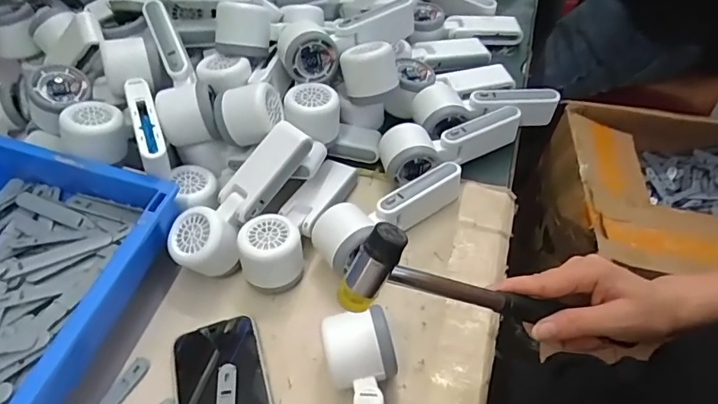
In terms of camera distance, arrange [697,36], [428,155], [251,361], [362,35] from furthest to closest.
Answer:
[697,36] → [362,35] → [428,155] → [251,361]

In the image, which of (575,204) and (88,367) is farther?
(575,204)

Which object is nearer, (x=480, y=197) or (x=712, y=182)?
(x=480, y=197)

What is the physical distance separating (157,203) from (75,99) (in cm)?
16.0

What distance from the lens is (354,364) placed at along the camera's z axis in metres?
0.39

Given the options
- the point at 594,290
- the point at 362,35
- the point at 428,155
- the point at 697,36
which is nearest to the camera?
the point at 594,290

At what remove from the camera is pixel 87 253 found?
0.45 metres

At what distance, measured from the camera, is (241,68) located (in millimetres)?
535

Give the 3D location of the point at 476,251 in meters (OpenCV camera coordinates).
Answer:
(0.117, 0.050, 0.494)

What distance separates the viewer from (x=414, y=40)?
645 millimetres

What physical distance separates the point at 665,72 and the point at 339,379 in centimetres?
94.5

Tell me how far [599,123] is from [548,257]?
274 mm

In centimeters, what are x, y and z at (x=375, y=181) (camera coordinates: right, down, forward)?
(1.8, -2.3, 55.5)

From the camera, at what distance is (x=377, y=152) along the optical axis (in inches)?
21.89

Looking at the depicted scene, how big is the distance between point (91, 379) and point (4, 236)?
6.53 inches

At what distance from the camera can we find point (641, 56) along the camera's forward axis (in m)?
0.98

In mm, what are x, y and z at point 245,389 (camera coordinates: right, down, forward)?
(-94, 155, 410)

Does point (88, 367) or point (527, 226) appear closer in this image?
point (88, 367)

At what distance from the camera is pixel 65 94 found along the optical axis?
1.662 ft

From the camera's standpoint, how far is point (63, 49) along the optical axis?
0.59m

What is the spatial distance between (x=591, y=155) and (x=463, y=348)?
0.54 meters

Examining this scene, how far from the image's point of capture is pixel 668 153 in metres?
0.98

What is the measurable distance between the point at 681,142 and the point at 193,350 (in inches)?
38.02
